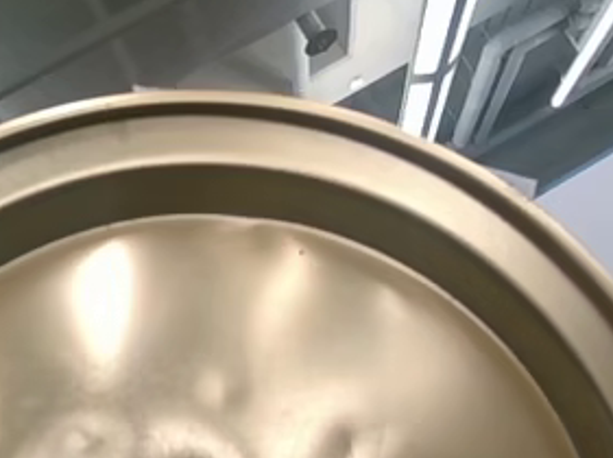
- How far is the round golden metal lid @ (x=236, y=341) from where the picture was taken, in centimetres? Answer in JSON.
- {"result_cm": 15.0}
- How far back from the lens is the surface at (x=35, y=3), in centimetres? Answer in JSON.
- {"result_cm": 185.1}
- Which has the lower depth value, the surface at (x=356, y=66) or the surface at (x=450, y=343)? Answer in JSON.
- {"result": "surface at (x=450, y=343)"}
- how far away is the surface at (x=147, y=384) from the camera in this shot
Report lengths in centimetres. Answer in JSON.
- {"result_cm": 14.7}
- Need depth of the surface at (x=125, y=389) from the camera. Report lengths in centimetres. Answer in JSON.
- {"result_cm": 14.6}
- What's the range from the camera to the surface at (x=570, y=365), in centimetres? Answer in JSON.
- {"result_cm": 14.5}
